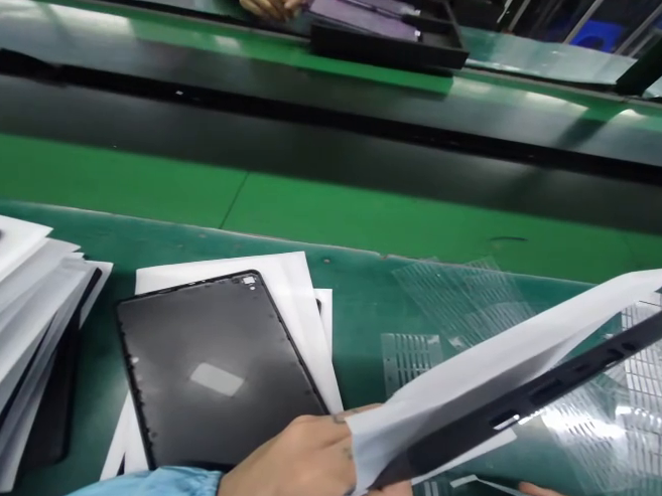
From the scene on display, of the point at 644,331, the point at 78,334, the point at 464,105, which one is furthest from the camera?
the point at 464,105

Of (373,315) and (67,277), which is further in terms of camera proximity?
(373,315)

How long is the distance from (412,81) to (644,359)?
699 millimetres

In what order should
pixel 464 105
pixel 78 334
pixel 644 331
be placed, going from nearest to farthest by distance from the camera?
1. pixel 644 331
2. pixel 78 334
3. pixel 464 105

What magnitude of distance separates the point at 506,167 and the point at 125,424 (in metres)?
0.612

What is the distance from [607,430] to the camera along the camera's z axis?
0.773ft

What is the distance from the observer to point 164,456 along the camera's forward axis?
0.181 m

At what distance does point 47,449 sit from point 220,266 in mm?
206

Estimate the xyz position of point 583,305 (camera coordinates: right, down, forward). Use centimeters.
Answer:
(9.7, 2.9, 11.7)

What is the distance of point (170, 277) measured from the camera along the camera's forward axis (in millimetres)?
271

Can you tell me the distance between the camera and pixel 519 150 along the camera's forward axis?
522 mm

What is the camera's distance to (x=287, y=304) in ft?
0.883

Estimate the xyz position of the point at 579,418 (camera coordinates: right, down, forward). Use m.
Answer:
(0.214, 0.194, 0.240)

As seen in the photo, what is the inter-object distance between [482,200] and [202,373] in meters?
0.482

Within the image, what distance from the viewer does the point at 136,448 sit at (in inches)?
7.15

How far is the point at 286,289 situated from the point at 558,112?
30.26 inches

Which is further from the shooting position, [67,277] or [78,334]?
[78,334]

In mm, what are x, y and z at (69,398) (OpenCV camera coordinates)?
(-190, 144, 202)

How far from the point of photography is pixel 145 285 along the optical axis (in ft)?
0.871

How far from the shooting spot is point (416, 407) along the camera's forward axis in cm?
7.3

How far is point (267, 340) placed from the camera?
0.243 meters

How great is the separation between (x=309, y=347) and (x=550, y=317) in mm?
184

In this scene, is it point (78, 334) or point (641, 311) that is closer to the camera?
point (78, 334)
